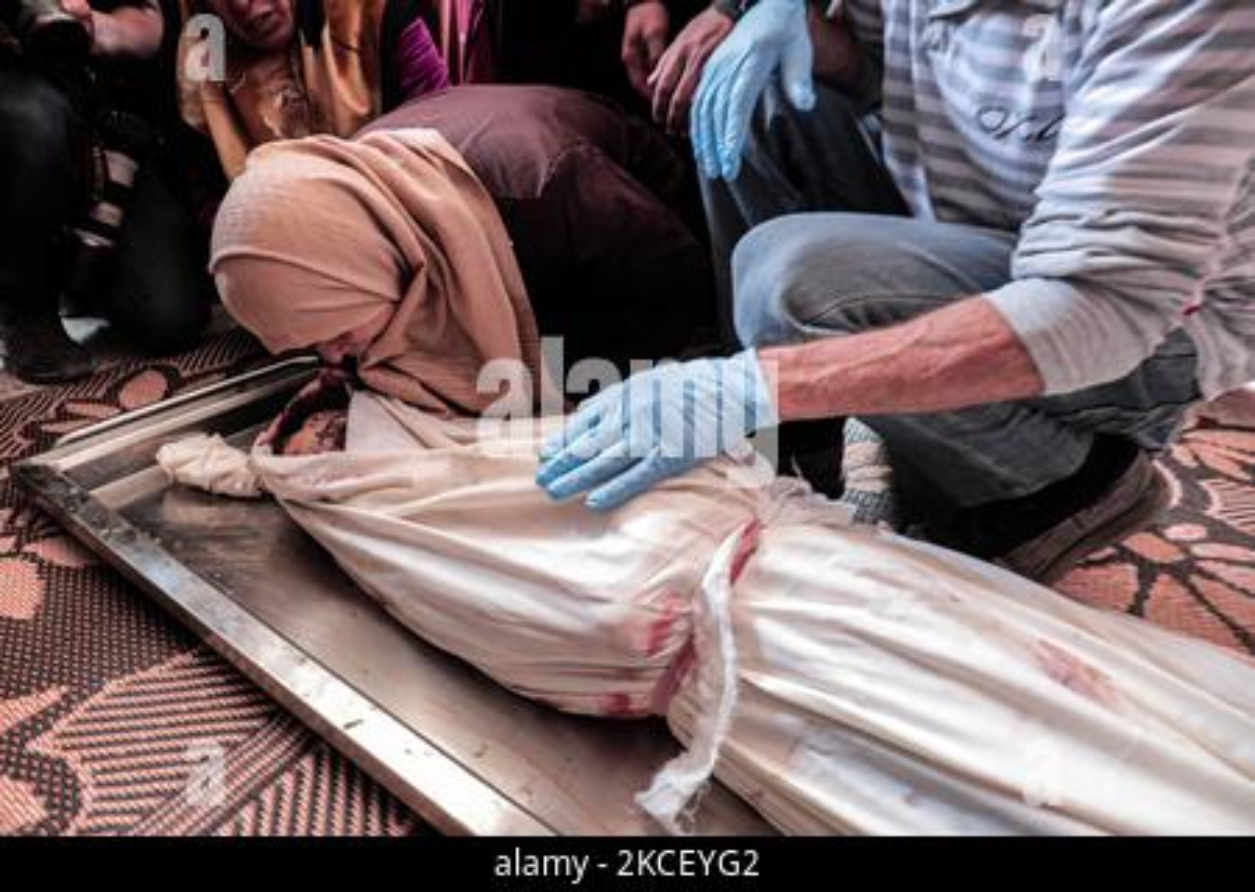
So how far away from us is the blue latex glove at <656, 427> in this picture (m)? -> 1.104
Give the depth of the black camera at <104, 204> relative to the camera. Answer in m. -> 1.724
What's the z-distance of point <609, 464> from the camera (m)? -> 1.096
